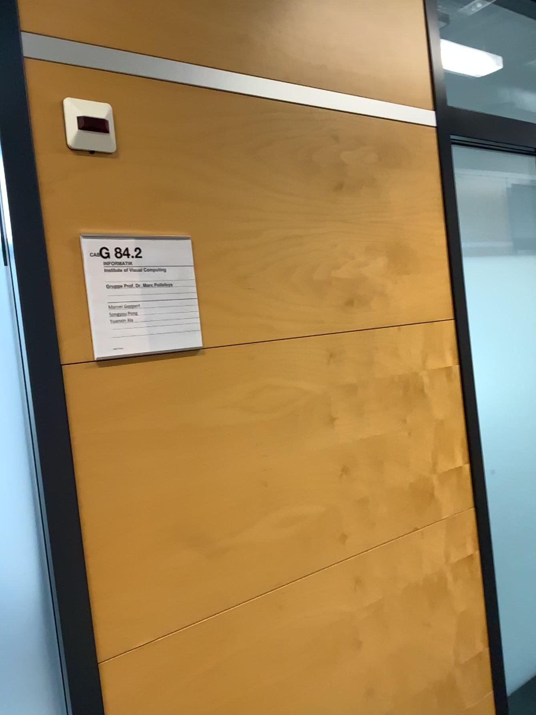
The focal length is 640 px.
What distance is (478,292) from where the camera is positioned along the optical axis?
185 cm

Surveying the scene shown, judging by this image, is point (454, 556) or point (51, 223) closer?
point (51, 223)

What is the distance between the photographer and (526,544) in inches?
74.0

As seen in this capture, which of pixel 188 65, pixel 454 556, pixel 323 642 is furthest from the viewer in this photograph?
pixel 454 556

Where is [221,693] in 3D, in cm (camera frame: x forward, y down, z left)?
(121, 64, 9)

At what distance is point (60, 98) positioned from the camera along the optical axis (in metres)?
1.06

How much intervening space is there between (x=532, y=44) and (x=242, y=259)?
12.4 ft

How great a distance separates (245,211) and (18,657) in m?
0.89

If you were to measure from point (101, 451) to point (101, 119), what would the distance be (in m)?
0.56

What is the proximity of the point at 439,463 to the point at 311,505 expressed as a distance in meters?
0.45

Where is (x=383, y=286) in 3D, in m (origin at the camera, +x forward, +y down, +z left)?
(1.52, -0.17, -0.28)

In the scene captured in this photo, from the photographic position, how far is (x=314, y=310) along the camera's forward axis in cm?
139

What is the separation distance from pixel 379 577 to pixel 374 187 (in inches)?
36.1

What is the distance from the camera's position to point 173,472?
46.0 inches

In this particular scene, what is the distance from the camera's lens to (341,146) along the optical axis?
146 cm

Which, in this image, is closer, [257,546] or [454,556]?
[257,546]

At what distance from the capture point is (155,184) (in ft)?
3.82

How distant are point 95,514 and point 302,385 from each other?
51cm

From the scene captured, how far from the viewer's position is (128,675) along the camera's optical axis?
3.61ft

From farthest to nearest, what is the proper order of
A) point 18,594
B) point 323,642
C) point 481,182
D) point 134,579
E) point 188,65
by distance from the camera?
point 481,182
point 323,642
point 188,65
point 134,579
point 18,594

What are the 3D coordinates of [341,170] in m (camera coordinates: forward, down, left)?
(1.46, -0.43, -0.17)

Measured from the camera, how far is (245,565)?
4.14 feet

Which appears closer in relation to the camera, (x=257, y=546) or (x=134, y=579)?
(x=134, y=579)
